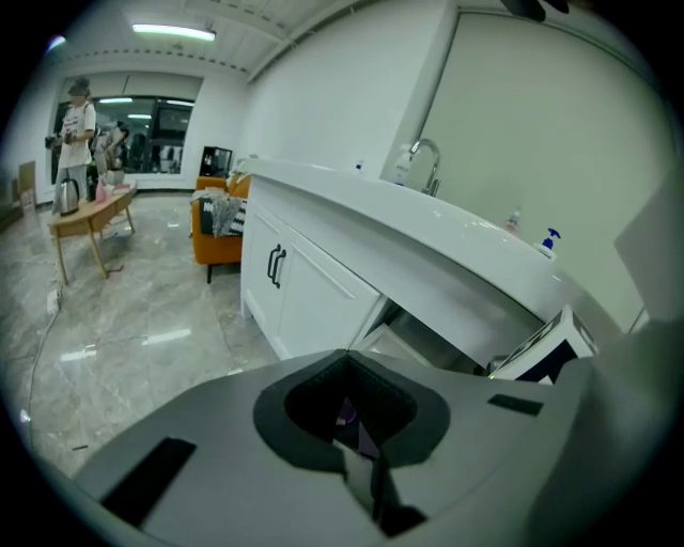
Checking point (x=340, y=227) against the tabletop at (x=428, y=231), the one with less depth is the tabletop at (x=428, y=231).
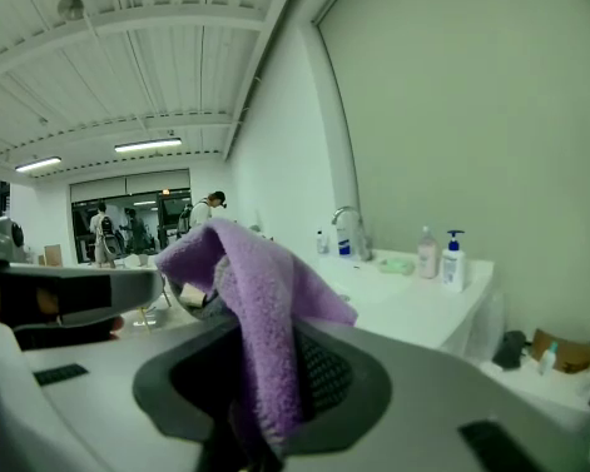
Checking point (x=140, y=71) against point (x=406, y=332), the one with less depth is point (x=406, y=332).
